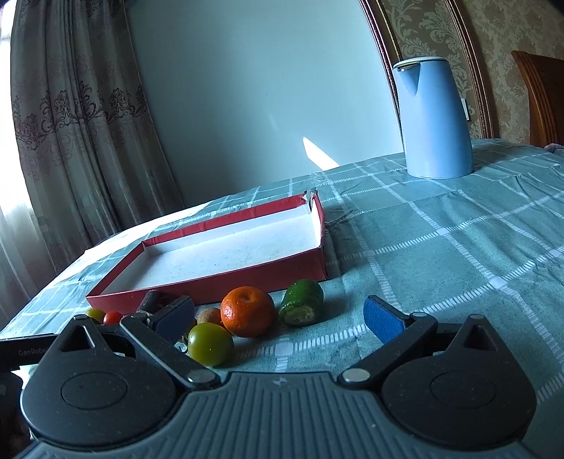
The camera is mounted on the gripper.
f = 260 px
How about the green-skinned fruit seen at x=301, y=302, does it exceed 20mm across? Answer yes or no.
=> Yes.
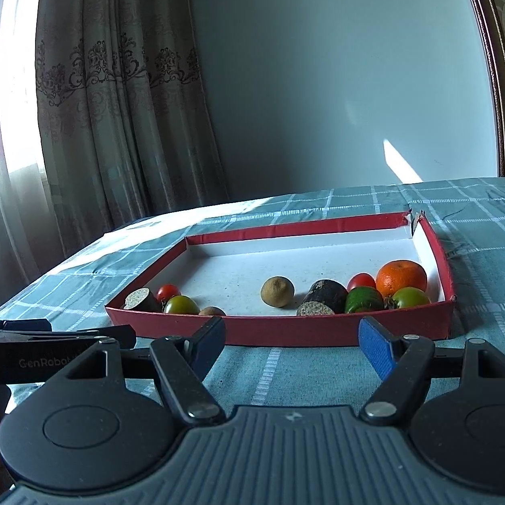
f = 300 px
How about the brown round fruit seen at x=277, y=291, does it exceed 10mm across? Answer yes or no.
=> Yes.
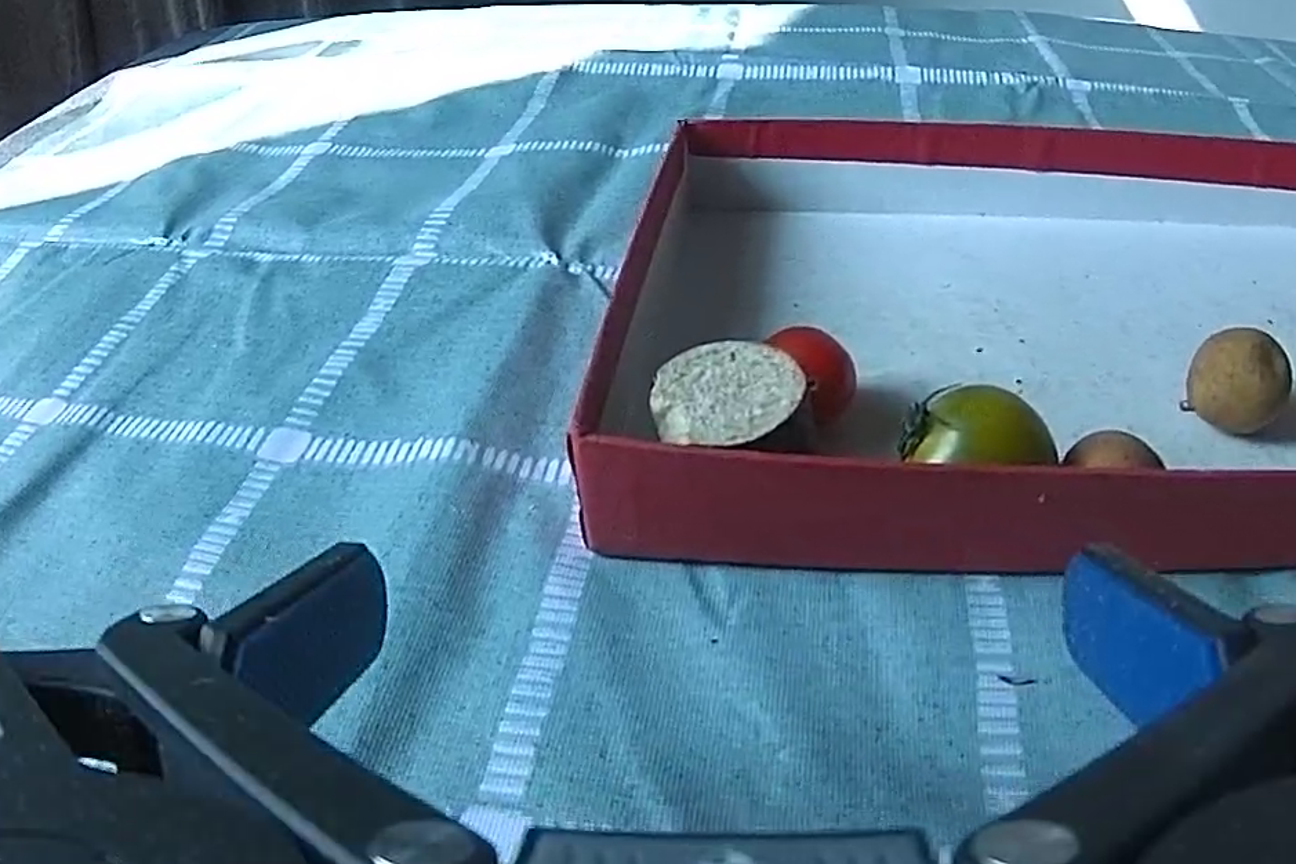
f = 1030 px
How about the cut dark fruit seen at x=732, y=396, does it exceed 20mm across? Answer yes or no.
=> Yes.
